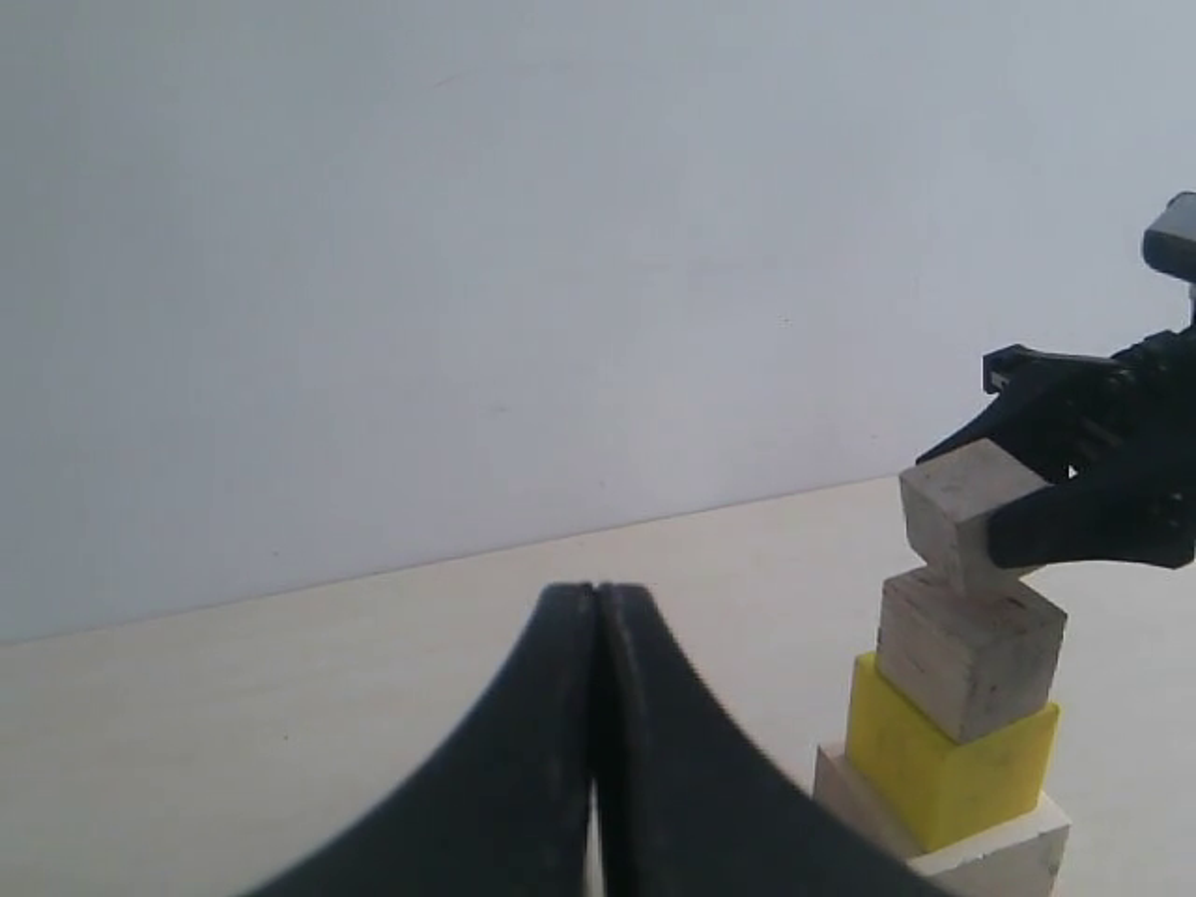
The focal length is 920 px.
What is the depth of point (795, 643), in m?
0.633
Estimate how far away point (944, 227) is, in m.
0.727
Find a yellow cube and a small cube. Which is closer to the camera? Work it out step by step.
Yellow cube: at (948, 789), depth ≈ 38.8 cm
Small cube: at (953, 494), depth ≈ 33.8 cm
Compare the depths: 33.8 < 38.8
Answer: small cube
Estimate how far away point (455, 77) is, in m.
0.577
